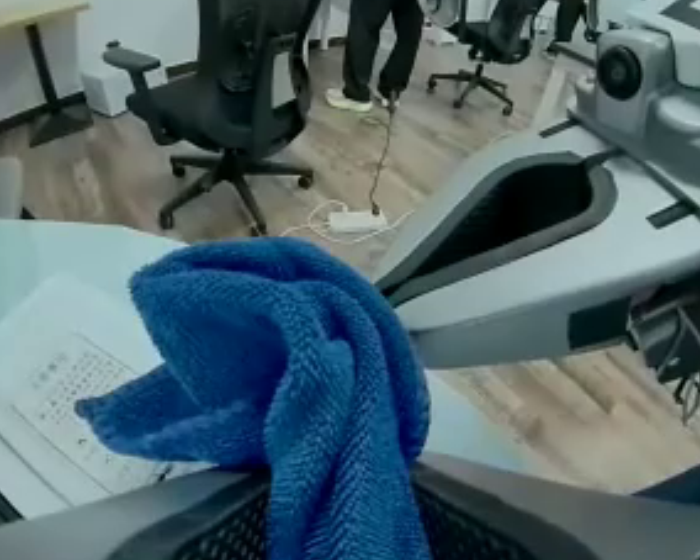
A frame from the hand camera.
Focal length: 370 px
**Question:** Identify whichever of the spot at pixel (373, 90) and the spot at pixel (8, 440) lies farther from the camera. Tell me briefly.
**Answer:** The spot at pixel (373, 90), I'd say.

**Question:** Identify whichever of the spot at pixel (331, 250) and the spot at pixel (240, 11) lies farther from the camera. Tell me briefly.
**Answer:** The spot at pixel (331, 250), I'd say.

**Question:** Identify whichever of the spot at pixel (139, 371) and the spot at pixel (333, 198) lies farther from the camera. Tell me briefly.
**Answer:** The spot at pixel (333, 198), I'd say.

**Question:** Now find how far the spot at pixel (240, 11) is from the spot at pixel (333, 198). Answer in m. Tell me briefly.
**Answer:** Roughly 0.9m in a straight line.

